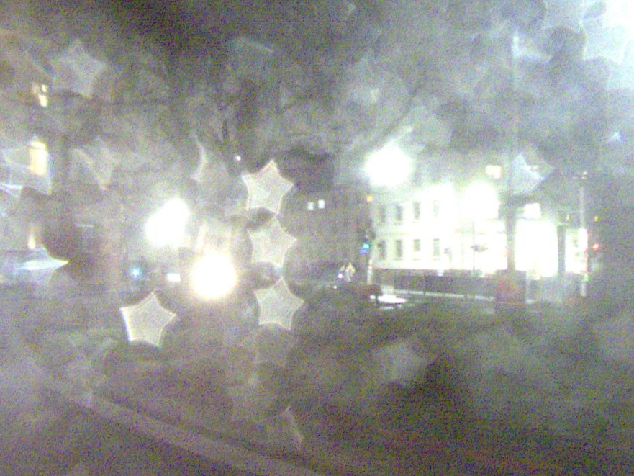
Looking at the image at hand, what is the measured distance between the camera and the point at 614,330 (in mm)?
7869

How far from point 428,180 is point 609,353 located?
51986 millimetres

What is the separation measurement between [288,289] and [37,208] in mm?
23429

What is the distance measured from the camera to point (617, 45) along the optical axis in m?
6.45

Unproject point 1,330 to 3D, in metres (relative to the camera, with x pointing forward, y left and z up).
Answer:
(15.64, 6.89, -1.95)

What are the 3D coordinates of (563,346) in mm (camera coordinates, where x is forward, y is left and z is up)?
(7693, -2627, -1118)

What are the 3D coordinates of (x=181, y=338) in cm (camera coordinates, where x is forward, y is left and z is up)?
(1146, 216, -157)

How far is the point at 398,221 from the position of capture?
6258 centimetres

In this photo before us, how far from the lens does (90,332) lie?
11.9m

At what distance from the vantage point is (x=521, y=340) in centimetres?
795

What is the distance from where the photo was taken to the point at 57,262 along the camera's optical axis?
125 feet

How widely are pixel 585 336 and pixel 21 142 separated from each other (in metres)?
33.8

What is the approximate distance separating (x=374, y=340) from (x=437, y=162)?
50.0 meters

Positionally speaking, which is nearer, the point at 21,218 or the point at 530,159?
the point at 21,218

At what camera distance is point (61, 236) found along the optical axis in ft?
126

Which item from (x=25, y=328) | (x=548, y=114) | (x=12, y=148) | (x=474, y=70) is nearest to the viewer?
(x=474, y=70)

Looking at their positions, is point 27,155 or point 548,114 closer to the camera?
point 27,155

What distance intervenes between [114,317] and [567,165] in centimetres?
4230

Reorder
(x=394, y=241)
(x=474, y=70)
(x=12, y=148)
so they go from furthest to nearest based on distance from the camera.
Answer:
(x=394, y=241) → (x=12, y=148) → (x=474, y=70)

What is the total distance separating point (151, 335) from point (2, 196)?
26758 mm

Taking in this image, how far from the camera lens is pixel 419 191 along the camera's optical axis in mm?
59668

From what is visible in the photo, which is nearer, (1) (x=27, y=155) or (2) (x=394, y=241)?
(1) (x=27, y=155)

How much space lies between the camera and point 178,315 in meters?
14.7
